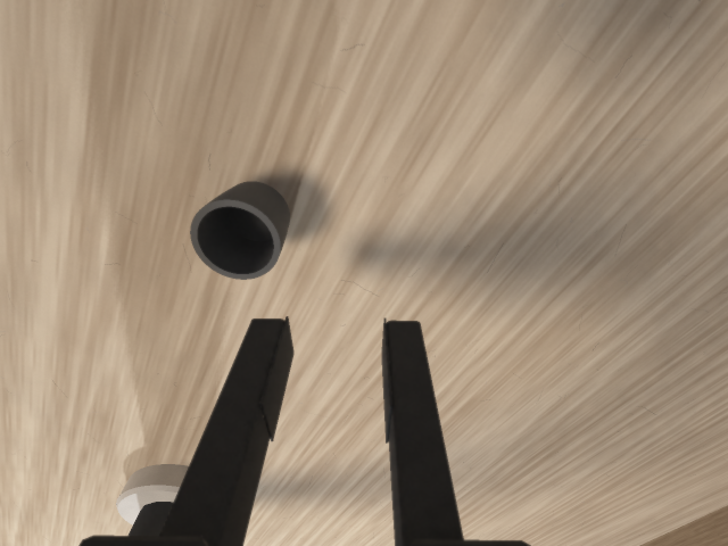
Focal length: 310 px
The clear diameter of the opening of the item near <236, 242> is 32 millimeters.
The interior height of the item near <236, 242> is 32 millimeters.
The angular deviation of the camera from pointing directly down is 31°.
